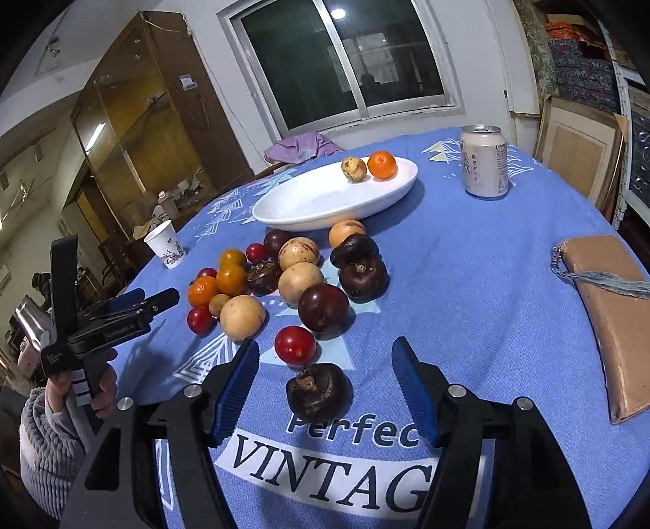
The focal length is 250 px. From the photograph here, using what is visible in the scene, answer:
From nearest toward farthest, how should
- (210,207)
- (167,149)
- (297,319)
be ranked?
(297,319) → (210,207) → (167,149)

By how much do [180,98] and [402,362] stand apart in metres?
1.511

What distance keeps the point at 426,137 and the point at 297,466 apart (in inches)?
26.49

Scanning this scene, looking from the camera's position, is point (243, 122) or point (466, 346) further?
point (243, 122)

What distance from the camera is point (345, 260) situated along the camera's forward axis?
0.228 meters

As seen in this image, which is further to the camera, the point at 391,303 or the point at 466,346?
the point at 391,303

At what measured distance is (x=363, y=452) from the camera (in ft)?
0.388

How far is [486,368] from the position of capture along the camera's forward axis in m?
0.127

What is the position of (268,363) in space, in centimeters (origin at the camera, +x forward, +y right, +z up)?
(19.6, -4.8, -7.1)

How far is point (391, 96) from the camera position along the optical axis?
1161mm

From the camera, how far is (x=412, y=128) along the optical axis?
1161mm

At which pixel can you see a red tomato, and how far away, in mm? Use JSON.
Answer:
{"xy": [294, 346], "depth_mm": 171}

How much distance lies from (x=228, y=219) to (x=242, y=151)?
3.902 feet

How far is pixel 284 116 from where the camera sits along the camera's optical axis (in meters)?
1.397

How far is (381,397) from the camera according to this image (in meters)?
0.143

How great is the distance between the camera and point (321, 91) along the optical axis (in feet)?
4.058

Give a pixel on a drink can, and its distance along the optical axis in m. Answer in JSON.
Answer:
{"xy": [484, 161], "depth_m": 0.232}

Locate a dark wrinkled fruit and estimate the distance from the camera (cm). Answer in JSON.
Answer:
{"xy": [319, 392], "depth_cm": 13.9}

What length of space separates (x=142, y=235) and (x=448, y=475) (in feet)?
6.184

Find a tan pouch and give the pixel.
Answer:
(613, 310)

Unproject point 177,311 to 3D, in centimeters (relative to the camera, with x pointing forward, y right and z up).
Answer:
(31.2, -21.3, -4.8)
